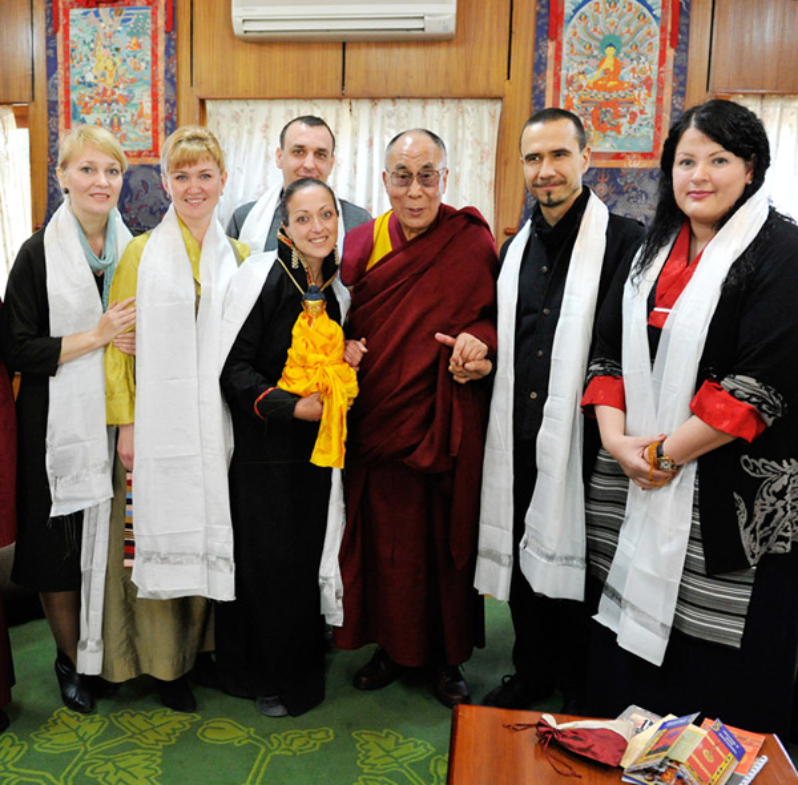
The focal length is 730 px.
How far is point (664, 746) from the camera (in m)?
1.302
